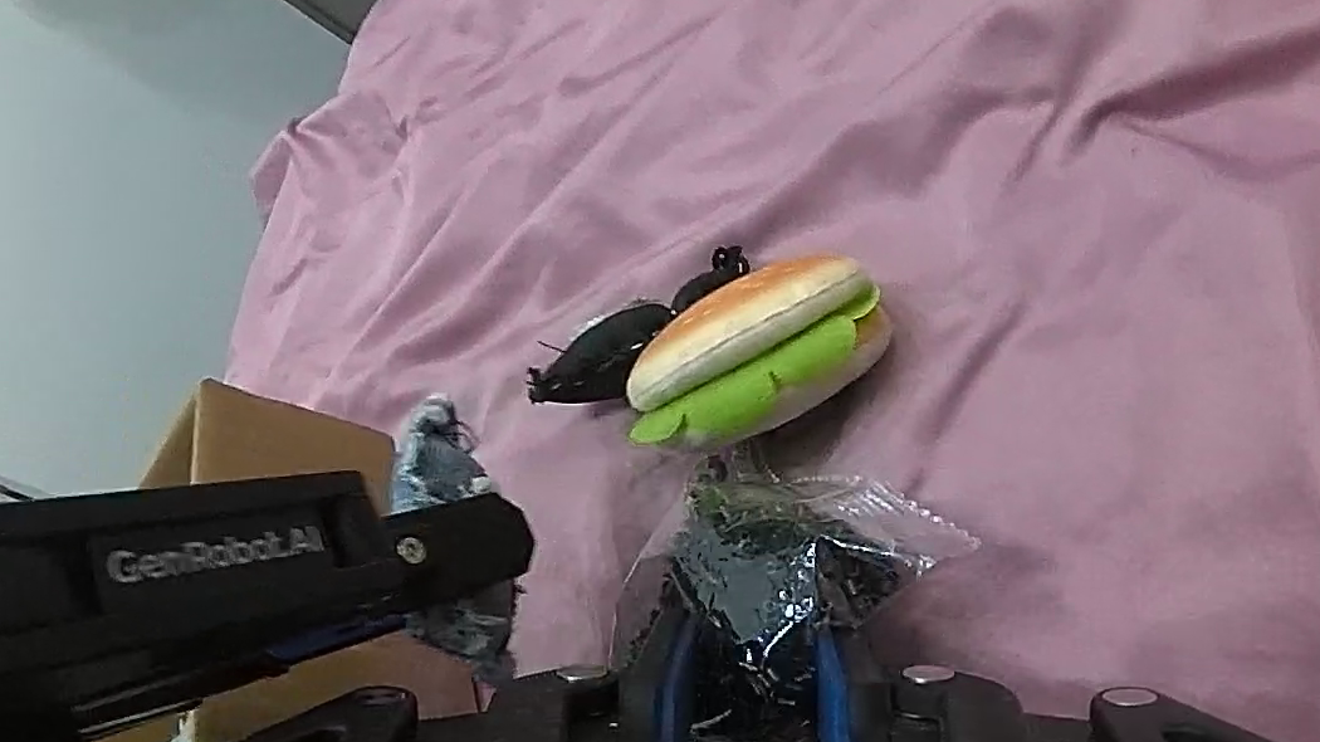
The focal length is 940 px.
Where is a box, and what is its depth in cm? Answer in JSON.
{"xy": [226, 430], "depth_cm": 25.5}
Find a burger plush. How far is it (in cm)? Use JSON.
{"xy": [785, 333], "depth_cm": 19.2}
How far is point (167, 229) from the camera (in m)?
1.236
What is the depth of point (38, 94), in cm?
104.7
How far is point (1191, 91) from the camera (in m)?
0.175
